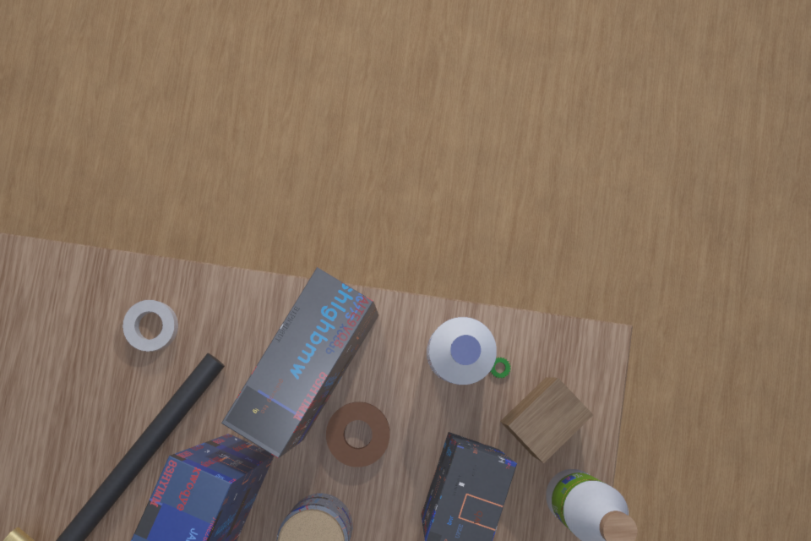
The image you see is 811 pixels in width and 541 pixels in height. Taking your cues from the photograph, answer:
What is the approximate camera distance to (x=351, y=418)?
1.05 meters

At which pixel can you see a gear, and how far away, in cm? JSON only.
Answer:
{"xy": [504, 372], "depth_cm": 106.6}

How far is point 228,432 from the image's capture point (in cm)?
106.6

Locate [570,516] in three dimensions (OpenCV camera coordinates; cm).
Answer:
(16.1, 23.9, 91.8)

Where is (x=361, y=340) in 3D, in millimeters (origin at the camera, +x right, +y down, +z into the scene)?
(-48, 77, 1037)

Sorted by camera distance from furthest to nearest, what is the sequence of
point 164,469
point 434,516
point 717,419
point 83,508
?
point 717,419, point 83,508, point 434,516, point 164,469

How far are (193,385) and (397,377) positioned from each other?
0.746ft

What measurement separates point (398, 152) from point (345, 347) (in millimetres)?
1019

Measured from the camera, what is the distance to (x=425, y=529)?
0.93m

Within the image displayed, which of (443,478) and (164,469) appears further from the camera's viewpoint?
(443,478)

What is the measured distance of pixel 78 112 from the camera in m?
1.83

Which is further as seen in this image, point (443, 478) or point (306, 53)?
point (306, 53)

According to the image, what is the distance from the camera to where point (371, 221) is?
1811 millimetres

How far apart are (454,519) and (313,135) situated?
108.4 centimetres

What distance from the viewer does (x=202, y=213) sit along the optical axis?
181.1 centimetres

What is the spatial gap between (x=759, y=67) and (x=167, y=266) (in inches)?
50.99

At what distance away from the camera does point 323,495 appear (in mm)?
1034

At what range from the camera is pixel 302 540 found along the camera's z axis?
0.94 metres
